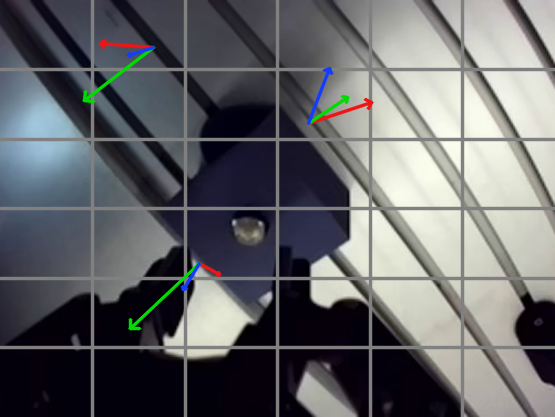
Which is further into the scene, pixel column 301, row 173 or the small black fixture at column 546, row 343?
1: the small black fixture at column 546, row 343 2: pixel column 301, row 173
1

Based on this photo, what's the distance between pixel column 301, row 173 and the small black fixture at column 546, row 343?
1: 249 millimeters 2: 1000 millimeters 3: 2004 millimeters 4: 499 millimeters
1

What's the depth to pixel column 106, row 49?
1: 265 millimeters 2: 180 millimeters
1

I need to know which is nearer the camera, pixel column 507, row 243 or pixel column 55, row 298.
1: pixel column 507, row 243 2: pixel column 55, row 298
1

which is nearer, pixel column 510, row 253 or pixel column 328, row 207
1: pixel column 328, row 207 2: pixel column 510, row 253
1

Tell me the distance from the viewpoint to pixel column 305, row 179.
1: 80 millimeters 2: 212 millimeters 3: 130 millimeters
2

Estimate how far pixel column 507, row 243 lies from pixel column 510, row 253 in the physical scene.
9 millimeters

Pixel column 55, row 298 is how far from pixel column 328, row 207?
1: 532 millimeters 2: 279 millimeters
2

